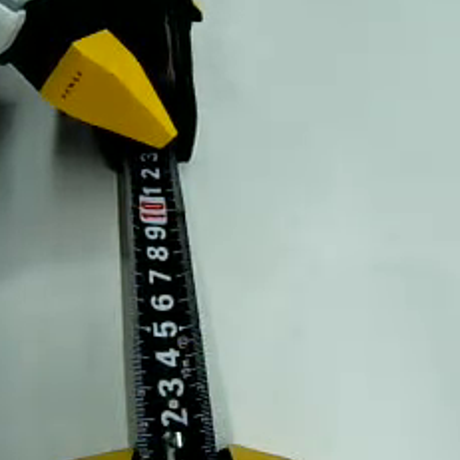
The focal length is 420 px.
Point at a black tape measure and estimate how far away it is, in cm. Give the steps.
Pixel: (162, 311)
Endpoints: (125, 322), (197, 315)
Apparent span = sqrt((197 - 125)**2 + (322 - 315)**2) = 72 px
Actual span ~ 2.3 cm
Depth = focal length * actual span / apparent span = 420 * 2.3 / 72 = 13.4 cm
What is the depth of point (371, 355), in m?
0.138
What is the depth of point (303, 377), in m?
0.136
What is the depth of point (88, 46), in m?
0.137
